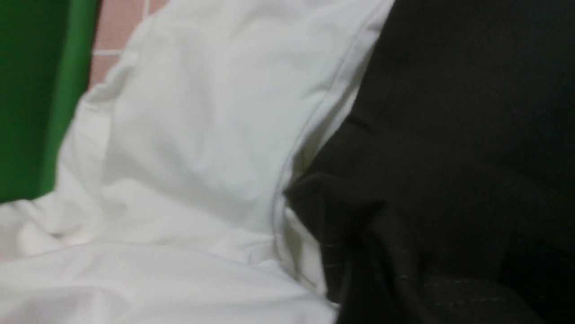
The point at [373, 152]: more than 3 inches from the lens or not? Yes
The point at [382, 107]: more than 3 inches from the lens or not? Yes
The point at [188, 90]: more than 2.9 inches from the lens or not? Yes
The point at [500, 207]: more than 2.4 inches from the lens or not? Yes
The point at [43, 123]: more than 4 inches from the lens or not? Yes
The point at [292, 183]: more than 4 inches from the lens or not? Yes
